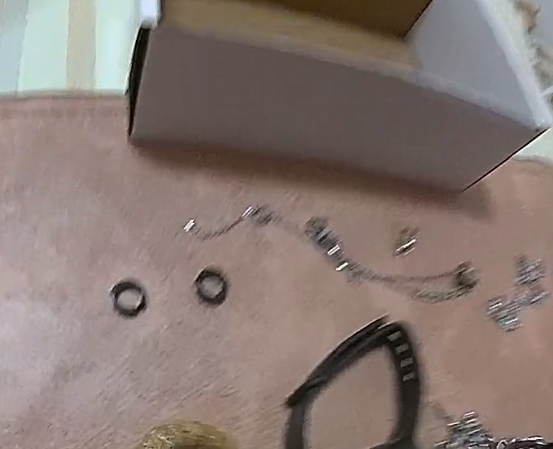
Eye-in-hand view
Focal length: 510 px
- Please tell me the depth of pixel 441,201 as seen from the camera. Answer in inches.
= 11
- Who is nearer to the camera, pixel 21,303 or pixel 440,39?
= pixel 21,303
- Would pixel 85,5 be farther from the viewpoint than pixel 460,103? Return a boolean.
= true
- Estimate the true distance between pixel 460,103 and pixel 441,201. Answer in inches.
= 3
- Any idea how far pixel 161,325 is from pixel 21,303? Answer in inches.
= 2
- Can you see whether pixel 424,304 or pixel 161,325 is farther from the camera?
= pixel 424,304
